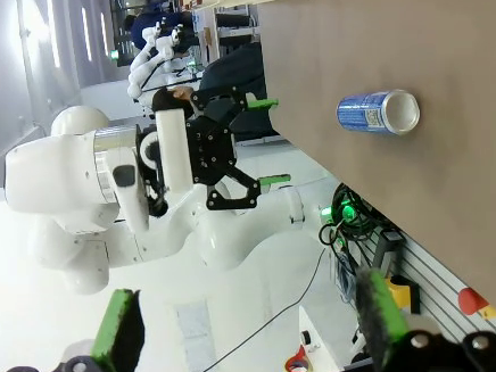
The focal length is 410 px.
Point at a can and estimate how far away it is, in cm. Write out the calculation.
Position in the image: (388, 112)
Opposite edges: (378, 92), (378, 132)
Size in pixels = 132 - 92 = 40 px
Physical size ≈ 4.7 cm
Depth = focal length * physical size / size in pixels = 410 * 4.7 / 40 = 48.2 cm
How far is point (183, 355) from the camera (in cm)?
228.1
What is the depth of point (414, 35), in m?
0.429
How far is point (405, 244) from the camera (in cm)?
79.4
